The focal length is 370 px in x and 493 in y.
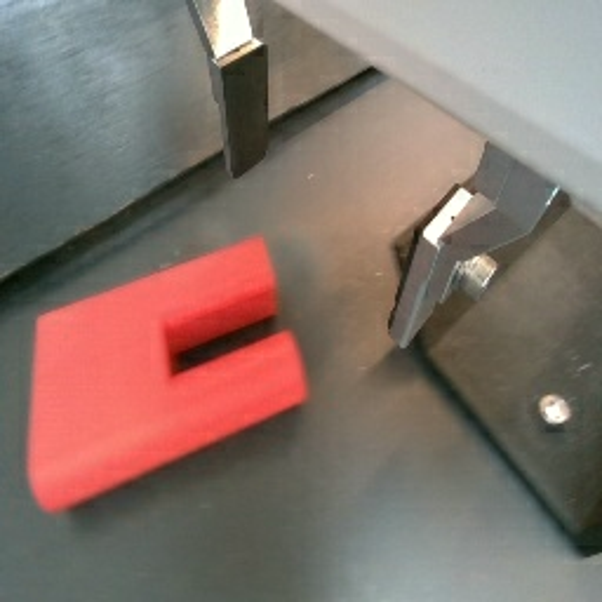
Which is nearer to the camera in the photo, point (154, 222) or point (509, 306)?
point (509, 306)

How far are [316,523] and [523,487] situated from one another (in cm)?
8.2

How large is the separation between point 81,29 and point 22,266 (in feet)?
0.326

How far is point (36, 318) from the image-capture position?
0.184 metres

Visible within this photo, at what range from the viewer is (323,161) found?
0.236 meters

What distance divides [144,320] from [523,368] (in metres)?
0.163

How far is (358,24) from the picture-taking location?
72mm

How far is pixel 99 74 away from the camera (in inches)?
7.80

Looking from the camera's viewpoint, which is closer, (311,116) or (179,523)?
(179,523)

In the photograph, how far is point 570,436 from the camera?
145 millimetres

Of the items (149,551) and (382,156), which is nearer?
(149,551)

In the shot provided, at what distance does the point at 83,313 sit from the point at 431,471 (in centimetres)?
15.3

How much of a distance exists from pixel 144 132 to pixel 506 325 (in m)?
0.204

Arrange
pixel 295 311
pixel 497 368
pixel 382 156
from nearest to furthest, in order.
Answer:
pixel 497 368, pixel 295 311, pixel 382 156

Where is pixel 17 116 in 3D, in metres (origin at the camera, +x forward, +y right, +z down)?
(0.184, -0.139, -0.071)

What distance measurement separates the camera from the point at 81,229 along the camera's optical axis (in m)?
0.197

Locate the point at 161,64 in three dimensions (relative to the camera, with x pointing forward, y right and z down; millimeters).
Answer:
(211, -77, -103)

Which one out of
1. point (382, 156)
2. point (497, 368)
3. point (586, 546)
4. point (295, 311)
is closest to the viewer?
point (586, 546)

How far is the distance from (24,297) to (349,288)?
0.554ft

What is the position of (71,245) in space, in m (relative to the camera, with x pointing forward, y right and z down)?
(0.199, -0.121, -0.024)

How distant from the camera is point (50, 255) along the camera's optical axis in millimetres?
193

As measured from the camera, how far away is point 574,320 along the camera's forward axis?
6.64 inches

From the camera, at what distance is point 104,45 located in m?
0.199
